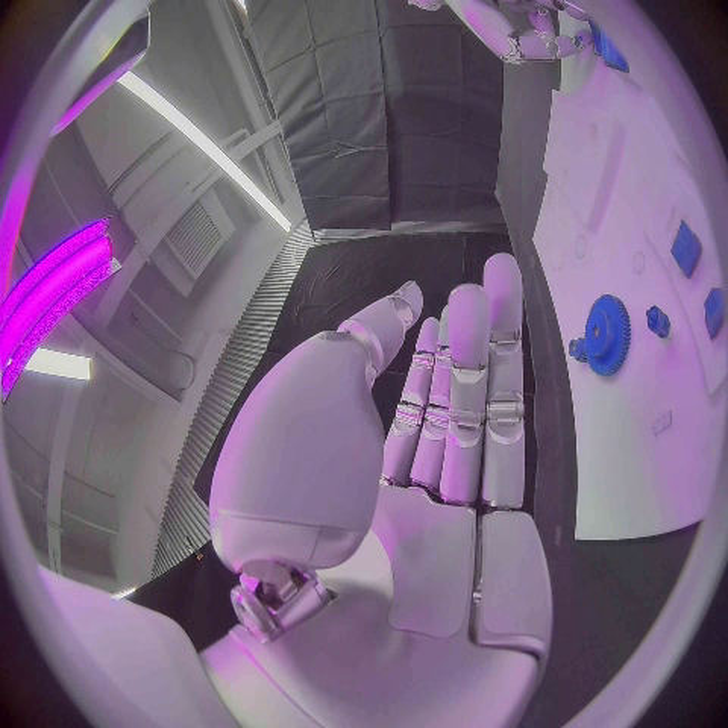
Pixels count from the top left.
Prompt: How far into the scene is point [552, 325], counting from the camera?
Response: 9.4 inches

Prompt: Estimate how far from the lens point [439, 150] is.
Response: 31.5 inches

Prompt: Which is the closer of the two, point [194, 301] or point [346, 200]?
Response: point [346, 200]

Prompt: Distance, point [298, 308] to point [439, 150]?
Response: 40.8 inches

Prompt: Does point [301, 241] lie farther from the camera than point [298, 308]? Yes or no?
Response: yes

